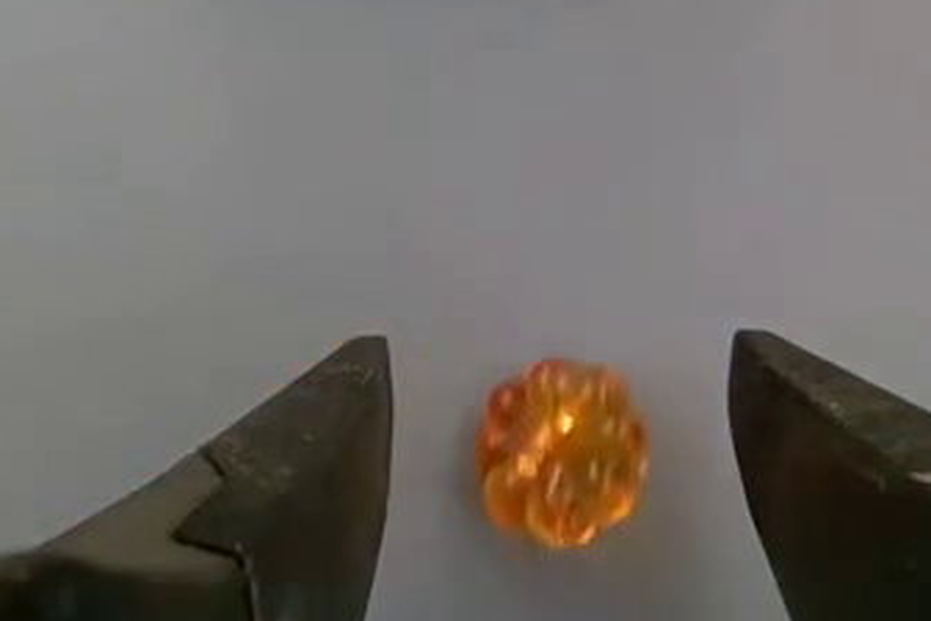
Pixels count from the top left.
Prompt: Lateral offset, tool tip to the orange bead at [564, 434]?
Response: 0.3 centimetres to the right.

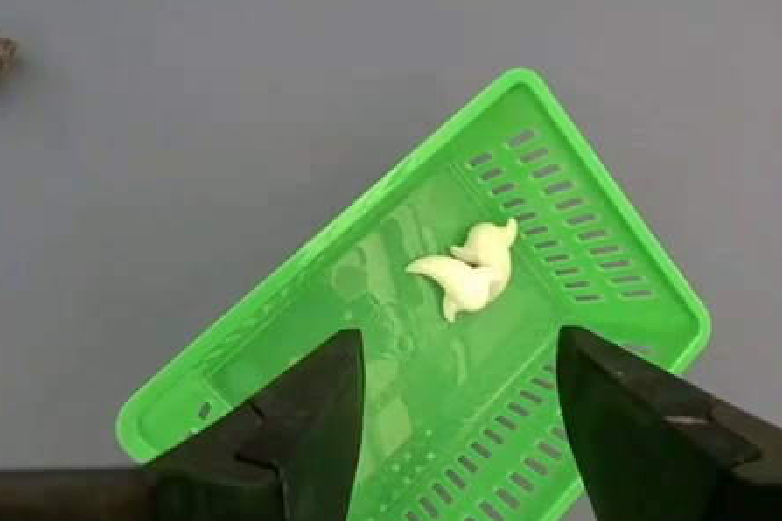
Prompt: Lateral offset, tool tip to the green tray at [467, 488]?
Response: 1.1 centimetres to the right.

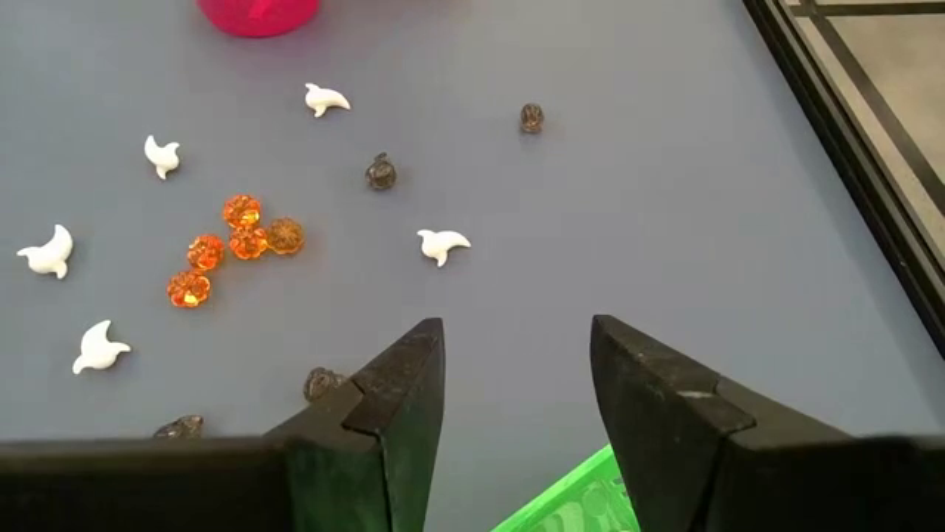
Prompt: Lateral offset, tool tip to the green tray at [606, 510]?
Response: 6.0 centimetres to the right.

